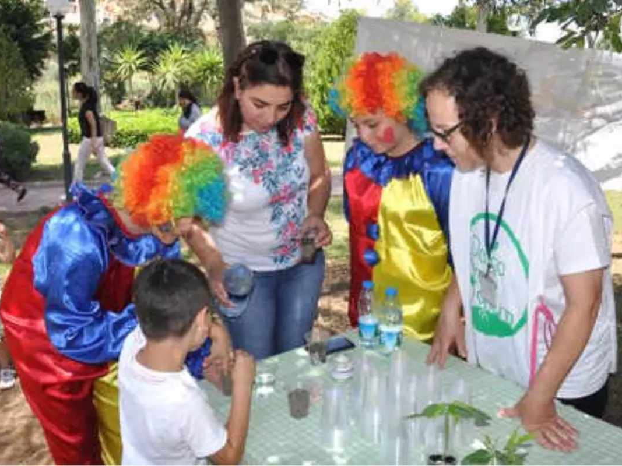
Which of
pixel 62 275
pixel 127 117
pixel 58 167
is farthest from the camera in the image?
pixel 127 117

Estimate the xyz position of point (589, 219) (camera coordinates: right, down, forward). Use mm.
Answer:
(768, -38, 1927)

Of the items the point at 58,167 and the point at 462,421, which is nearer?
the point at 462,421

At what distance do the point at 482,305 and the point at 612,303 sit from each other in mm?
406

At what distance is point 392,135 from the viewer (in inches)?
120

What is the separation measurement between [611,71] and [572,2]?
558 cm

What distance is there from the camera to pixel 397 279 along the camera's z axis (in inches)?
119

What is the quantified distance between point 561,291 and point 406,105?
121 cm

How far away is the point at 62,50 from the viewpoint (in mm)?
10758

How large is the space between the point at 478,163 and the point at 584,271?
0.46m

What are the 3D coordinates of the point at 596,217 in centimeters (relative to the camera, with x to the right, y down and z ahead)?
(79, -4, 194)

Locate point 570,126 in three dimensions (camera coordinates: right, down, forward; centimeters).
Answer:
(315, -129, 846)

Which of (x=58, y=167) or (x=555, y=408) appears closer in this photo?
(x=555, y=408)

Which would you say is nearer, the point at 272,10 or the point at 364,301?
the point at 364,301

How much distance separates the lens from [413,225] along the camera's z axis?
9.72ft

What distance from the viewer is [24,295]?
8.48ft

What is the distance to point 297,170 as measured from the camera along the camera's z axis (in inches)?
127

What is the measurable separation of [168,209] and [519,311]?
1.20 m

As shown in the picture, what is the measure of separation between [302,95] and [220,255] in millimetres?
824

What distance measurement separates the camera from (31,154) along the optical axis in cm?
1403

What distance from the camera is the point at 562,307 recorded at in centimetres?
209

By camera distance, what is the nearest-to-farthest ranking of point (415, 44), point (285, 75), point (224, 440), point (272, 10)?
point (224, 440) < point (285, 75) < point (415, 44) < point (272, 10)

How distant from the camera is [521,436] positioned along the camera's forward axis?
2080mm
